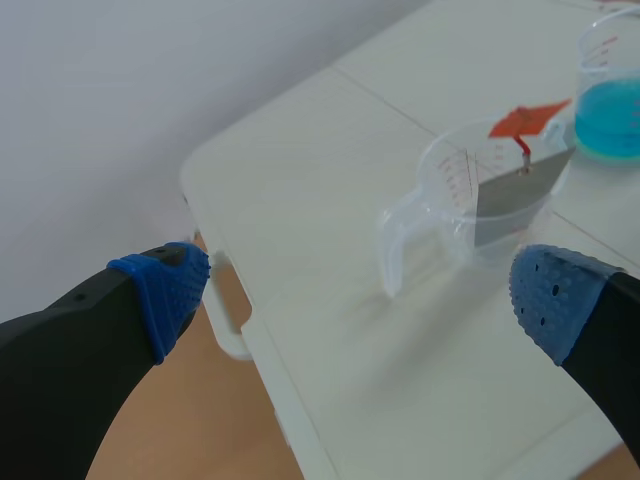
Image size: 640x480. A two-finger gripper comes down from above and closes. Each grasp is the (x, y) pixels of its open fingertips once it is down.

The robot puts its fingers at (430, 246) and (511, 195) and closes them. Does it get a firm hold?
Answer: No

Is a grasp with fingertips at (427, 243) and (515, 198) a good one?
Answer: No

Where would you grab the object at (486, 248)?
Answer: [[437, 192], [452, 259]]

